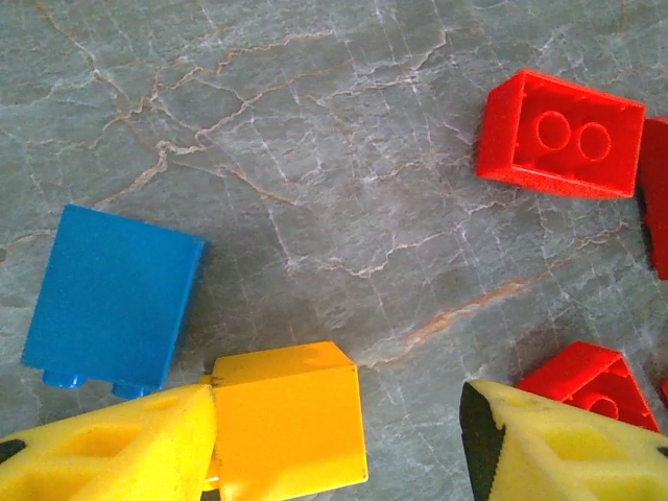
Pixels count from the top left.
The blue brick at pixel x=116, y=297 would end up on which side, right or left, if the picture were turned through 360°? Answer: Left
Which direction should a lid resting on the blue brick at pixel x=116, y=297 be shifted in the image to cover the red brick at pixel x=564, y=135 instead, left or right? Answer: Right
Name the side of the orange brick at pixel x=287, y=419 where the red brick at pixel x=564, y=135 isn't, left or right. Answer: Left
